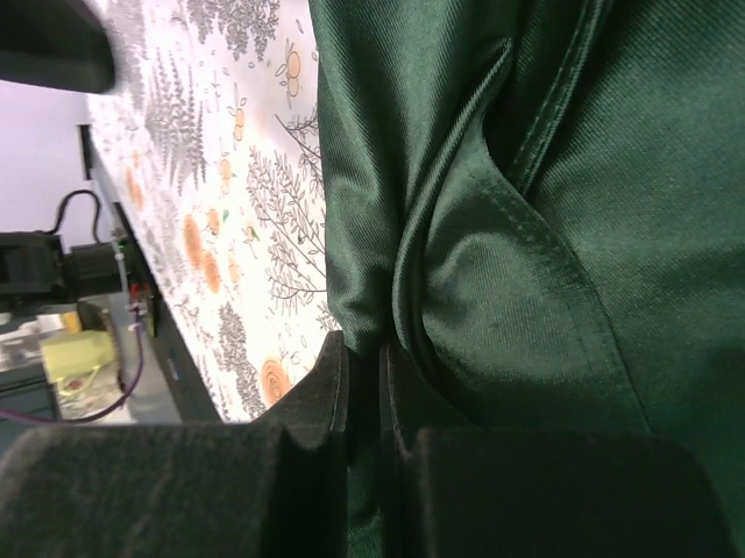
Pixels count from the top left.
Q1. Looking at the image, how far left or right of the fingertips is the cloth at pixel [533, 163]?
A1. right 3.7 cm

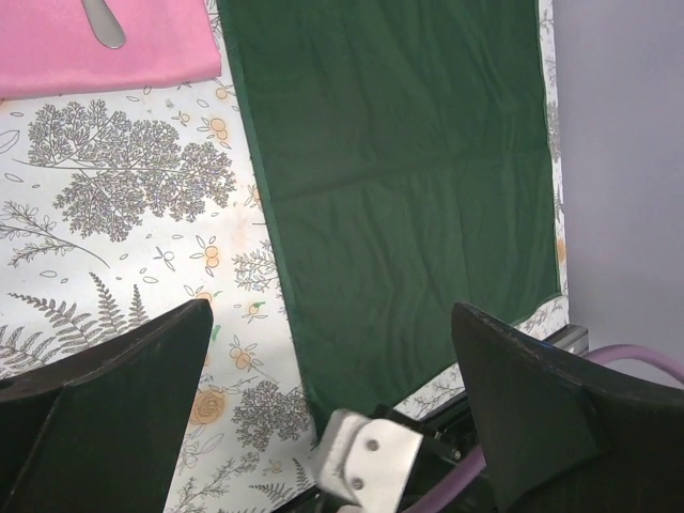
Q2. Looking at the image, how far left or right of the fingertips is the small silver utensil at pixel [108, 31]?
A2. left 14.4 cm

